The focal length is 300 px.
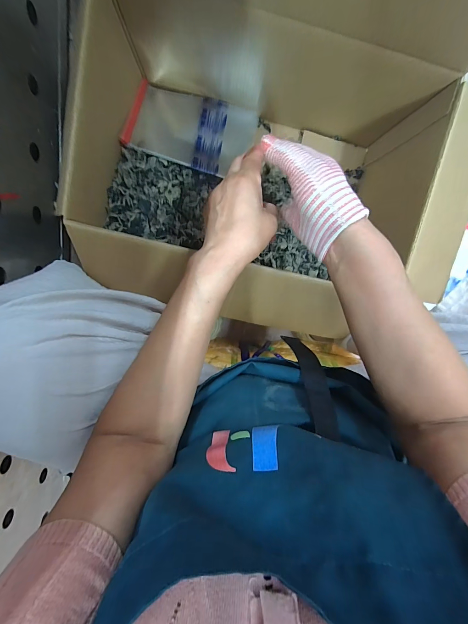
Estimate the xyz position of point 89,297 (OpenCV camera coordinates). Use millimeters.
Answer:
(-161, -16, 331)

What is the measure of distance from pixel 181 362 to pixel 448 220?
1.476 ft

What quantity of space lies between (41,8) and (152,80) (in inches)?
7.16

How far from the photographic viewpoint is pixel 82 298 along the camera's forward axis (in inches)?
12.66

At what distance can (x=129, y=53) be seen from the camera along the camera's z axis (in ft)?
1.543

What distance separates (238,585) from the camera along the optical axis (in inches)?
6.25

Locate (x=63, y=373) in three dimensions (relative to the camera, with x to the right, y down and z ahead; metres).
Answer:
(-0.145, 0.052, 0.252)

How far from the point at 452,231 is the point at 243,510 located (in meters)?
0.511

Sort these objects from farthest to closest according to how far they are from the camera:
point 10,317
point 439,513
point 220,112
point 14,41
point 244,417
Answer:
point 220,112 → point 14,41 → point 244,417 → point 10,317 → point 439,513

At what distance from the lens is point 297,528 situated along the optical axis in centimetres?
17.5

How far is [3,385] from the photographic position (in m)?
0.223

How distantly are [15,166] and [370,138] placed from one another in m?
0.608

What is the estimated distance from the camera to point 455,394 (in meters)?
0.260

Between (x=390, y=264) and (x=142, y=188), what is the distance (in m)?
0.420

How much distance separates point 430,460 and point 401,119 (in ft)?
1.757

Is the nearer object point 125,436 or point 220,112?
point 125,436

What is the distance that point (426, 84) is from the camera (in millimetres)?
430

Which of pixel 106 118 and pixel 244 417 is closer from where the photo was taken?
pixel 244 417

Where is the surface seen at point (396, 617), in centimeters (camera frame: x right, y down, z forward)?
(7.5, 14.2, 13.8)

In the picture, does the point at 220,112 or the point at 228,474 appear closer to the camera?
the point at 228,474

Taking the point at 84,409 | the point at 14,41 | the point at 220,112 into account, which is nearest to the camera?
the point at 84,409

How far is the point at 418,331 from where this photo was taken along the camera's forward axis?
0.873 feet

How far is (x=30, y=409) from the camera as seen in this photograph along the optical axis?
0.239 m
